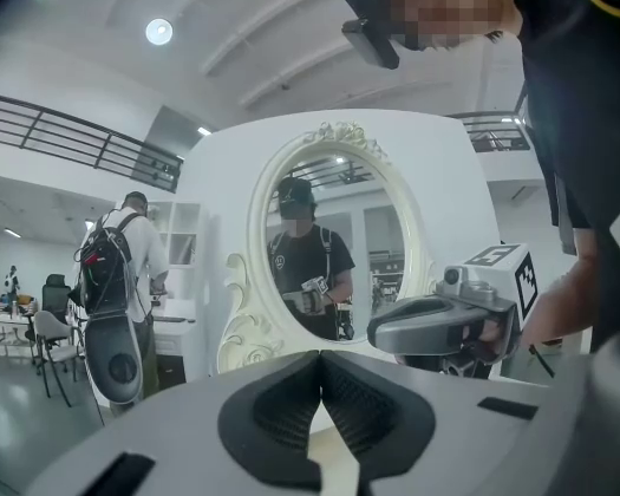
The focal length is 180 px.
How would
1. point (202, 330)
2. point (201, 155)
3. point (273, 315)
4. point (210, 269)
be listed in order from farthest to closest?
point (201, 155) → point (210, 269) → point (202, 330) → point (273, 315)

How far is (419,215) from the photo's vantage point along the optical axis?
0.54 m

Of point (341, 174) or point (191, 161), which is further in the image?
point (191, 161)

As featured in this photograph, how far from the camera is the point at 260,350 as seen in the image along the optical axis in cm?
32.8

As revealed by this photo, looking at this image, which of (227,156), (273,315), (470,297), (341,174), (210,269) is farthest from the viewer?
(227,156)

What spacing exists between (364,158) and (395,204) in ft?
0.62

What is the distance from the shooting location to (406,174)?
2.806 feet

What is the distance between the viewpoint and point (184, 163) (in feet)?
10.18

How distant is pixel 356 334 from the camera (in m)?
0.46

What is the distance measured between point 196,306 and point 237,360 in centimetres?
147.4

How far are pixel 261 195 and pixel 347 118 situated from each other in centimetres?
123.4

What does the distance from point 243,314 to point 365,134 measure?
2.082ft

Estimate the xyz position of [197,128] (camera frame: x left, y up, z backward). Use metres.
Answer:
(2.651, 2.916, -3.486)

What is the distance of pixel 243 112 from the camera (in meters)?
4.04

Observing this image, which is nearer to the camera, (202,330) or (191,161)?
(202,330)

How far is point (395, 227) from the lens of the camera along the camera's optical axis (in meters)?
0.58

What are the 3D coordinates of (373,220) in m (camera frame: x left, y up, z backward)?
(-0.210, 0.094, -0.569)

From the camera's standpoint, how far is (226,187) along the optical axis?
1916 millimetres

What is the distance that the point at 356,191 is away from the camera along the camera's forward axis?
0.56 meters

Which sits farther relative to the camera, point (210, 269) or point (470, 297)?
point (210, 269)

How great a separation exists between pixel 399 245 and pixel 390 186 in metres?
0.21

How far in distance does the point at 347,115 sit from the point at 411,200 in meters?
1.08

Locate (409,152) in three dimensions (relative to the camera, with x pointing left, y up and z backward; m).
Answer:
(-0.554, 0.550, -0.882)
